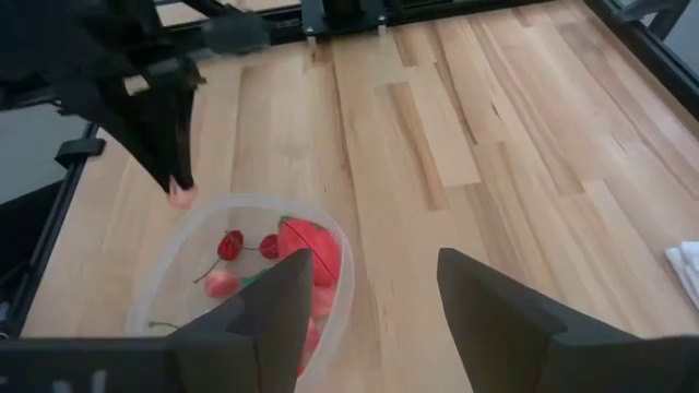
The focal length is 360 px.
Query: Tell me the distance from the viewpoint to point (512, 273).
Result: 12.4 in
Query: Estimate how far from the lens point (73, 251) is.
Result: 14.7 in
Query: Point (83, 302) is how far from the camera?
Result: 13.4 in
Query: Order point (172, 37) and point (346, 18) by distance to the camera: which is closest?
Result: point (172, 37)
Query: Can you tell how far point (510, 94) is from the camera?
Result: 17.2 in
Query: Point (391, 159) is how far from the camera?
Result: 15.7 in
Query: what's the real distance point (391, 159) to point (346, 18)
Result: 10.3 in
